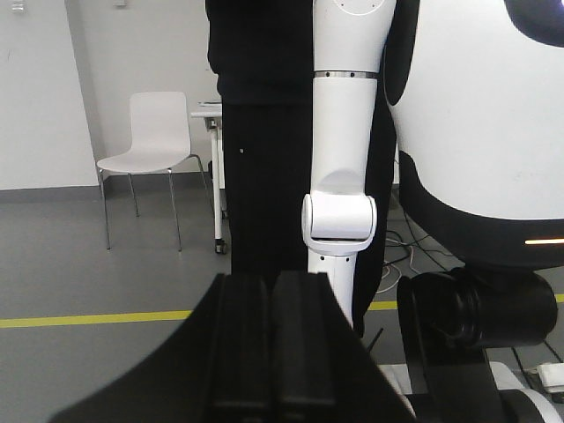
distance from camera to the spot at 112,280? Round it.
213cm.

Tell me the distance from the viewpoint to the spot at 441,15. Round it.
47cm.

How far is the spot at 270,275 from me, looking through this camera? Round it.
92cm.

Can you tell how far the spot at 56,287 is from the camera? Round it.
209cm.

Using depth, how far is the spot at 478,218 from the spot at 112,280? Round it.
195cm.

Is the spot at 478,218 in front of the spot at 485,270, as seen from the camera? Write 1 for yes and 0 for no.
1

